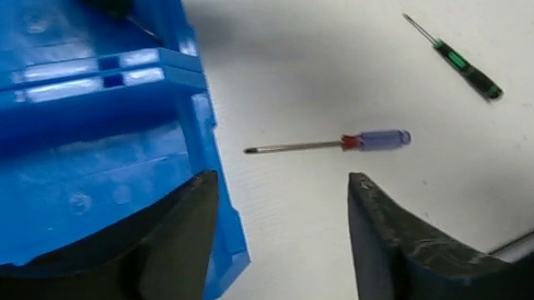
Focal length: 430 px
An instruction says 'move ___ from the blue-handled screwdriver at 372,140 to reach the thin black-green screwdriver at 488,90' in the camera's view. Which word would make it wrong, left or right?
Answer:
left
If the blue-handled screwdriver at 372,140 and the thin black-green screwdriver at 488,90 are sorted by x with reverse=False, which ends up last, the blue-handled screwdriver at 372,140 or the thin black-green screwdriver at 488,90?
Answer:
the thin black-green screwdriver
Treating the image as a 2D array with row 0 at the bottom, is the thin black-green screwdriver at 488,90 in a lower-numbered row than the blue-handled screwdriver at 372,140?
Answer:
no
